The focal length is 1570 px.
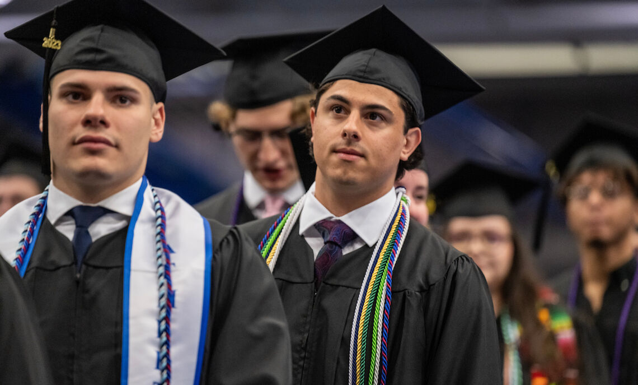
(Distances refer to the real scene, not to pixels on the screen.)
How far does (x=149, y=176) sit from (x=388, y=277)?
1393cm

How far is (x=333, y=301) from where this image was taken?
16.4ft

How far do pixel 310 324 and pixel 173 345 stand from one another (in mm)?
888

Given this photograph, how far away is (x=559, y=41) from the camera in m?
17.0

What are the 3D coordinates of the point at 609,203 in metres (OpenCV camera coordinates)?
(1.70, 0.07, 9.16)

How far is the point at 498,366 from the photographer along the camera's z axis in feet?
16.1

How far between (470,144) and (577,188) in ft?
36.3

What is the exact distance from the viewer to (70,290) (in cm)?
423

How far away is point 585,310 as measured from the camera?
9.53m

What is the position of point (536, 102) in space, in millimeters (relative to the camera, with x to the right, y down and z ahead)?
(2831, -1166, 20437)

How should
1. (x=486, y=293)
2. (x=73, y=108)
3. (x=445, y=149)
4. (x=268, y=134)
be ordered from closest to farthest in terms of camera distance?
(x=73, y=108) → (x=486, y=293) → (x=268, y=134) → (x=445, y=149)

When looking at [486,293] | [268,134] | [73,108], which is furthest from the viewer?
[268,134]

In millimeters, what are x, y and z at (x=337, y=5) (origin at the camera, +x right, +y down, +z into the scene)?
(192, -1969, 16531)

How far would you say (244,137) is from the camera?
7.62 m

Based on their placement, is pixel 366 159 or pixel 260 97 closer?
pixel 366 159

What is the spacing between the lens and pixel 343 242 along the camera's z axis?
17.0 feet

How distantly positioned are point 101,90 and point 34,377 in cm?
112

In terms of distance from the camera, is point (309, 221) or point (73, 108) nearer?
point (73, 108)

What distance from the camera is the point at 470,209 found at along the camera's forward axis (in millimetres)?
9039

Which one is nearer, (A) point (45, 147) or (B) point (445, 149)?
(A) point (45, 147)

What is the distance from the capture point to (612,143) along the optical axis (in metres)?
9.63

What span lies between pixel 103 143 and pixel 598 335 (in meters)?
5.32

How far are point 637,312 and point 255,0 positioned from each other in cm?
886
